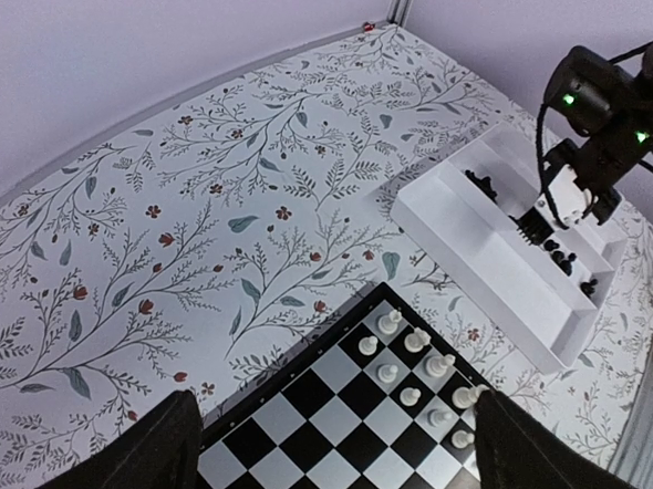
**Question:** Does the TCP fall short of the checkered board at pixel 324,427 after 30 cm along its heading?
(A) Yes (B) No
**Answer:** (B) No

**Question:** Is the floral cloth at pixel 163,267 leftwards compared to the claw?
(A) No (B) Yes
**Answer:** (B) Yes

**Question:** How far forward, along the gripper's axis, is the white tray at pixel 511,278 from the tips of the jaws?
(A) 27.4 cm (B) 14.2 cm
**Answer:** (A) 27.4 cm

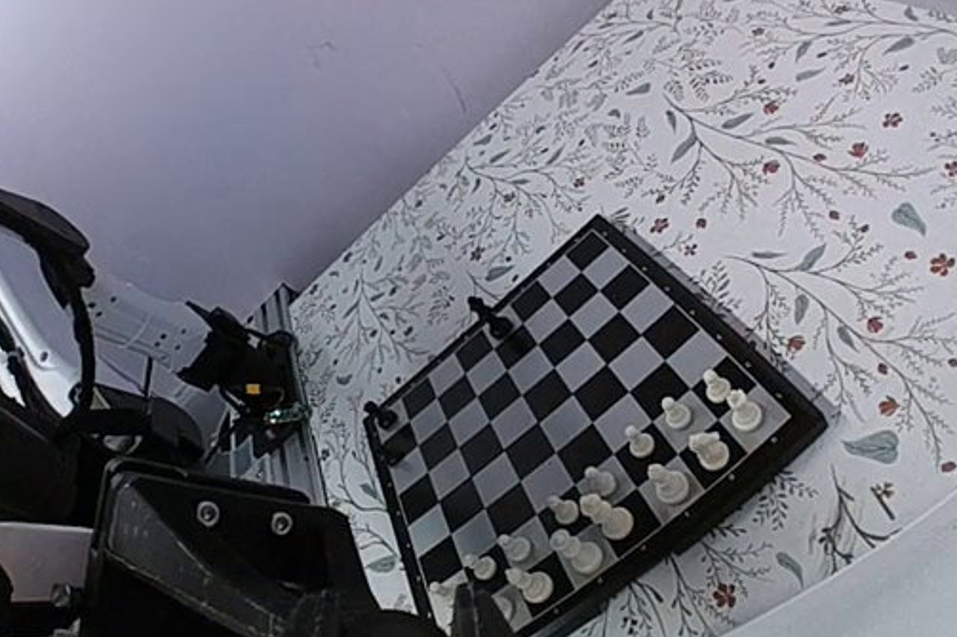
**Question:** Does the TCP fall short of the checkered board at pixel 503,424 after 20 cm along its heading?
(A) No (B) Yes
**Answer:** (B) Yes

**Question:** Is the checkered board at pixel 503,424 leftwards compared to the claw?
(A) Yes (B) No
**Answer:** (B) No

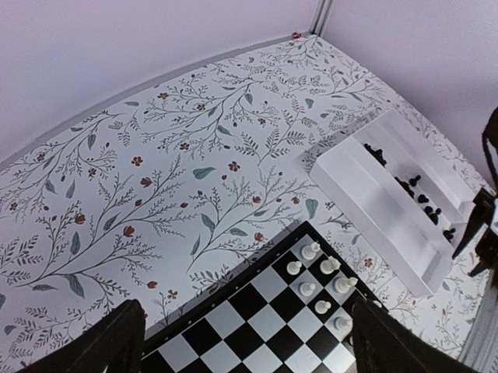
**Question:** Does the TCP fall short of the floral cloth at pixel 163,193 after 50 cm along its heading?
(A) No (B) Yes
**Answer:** (A) No

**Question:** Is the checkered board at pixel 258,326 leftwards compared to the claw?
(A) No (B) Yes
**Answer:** (A) No

